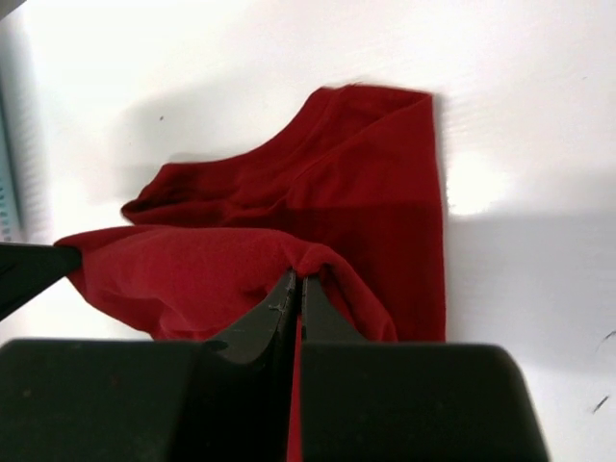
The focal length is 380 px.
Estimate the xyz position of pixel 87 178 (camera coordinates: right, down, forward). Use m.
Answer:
(-0.239, -0.052, 0.390)

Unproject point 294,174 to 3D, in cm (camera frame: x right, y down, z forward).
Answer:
(-1.5, -3.5, 24.9)

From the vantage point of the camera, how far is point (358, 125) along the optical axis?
0.744ft

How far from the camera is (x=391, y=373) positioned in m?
0.032

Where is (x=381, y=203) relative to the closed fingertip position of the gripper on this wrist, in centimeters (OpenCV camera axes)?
(4.3, -3.3, 7.0)

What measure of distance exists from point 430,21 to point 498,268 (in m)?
0.137

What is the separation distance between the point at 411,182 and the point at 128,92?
0.904 ft

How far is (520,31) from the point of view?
18.2 centimetres

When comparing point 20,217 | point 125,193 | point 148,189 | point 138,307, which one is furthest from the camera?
point 20,217

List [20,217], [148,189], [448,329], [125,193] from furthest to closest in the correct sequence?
1. [20,217]
2. [125,193]
3. [148,189]
4. [448,329]

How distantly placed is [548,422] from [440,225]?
0.117 m

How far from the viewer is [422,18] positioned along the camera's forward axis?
0.670 ft

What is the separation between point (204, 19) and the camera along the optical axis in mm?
283

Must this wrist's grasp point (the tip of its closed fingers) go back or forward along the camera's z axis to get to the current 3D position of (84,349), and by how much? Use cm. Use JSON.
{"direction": "back", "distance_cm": 11.5}

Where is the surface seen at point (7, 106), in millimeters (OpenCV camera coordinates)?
(-383, -151, 462)

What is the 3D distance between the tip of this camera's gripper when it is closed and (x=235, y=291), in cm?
4.0

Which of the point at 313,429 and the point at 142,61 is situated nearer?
the point at 313,429

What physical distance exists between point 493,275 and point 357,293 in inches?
3.72

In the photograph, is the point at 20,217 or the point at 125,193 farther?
the point at 20,217

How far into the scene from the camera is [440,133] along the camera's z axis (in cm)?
20.7

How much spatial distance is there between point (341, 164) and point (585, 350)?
0.160 m

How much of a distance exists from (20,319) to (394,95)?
0.587m

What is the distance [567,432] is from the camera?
0.192 meters

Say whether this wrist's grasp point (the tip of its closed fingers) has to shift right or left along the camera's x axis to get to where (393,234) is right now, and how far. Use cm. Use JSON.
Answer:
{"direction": "right", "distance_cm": 5.0}

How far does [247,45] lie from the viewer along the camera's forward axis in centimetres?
26.6

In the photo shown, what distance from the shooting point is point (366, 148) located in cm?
22.0

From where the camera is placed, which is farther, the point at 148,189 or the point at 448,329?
the point at 148,189
